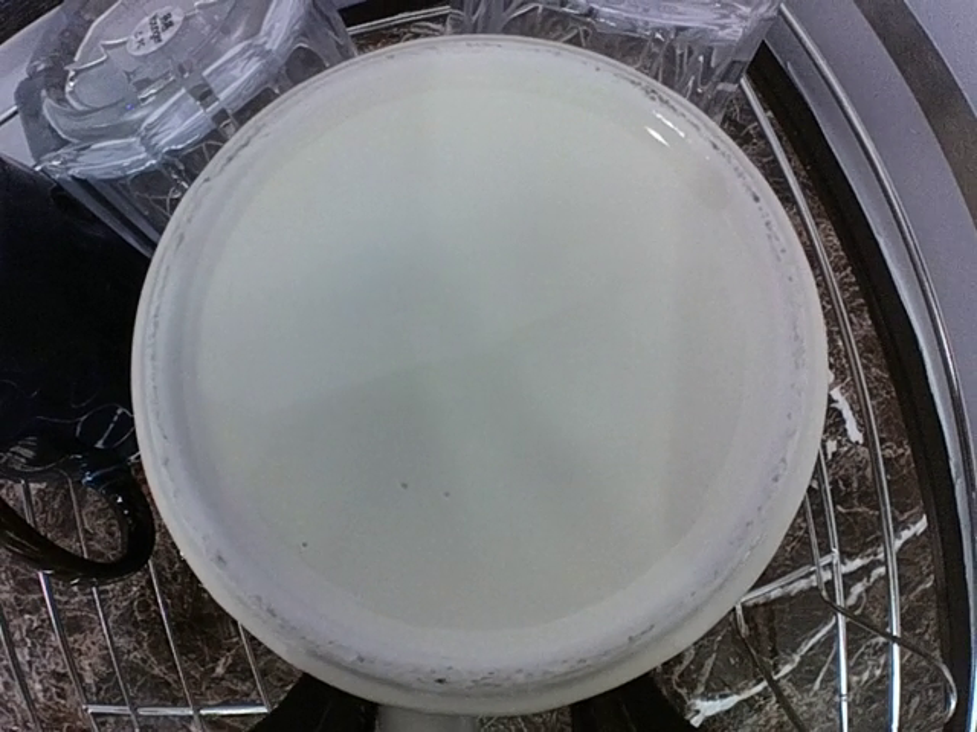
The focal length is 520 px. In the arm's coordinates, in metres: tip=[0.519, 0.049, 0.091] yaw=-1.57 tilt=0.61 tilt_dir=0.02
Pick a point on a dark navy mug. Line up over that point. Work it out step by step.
Dark navy mug: pixel (72, 275)
Where the gripper would land: (475, 631)
Gap right in the image ≈ -0.096 m
Gap up in the image ≈ 0.074 m
Image right, in the arm's axes = (cos(yaw), sin(yaw)) = (cos(-1.57), sin(-1.57)) = (0.001, -1.000)
Image up, in the arm's axes = (-sin(yaw), cos(yaw)) = (1.000, 0.001)
Move = gap right * image right + gap up * image up = -0.096 * (0.001, -1.000) + 0.074 * (1.000, 0.001) = (0.074, 0.096) m
New position = tip + move = (0.519, 0.049) + (0.074, 0.096) = (0.593, 0.145) m
Distance to move = sqrt(0.074^2 + 0.096^2) = 0.121 m
Already lined up (within 0.02 m)? 0.121 >= 0.02, so no
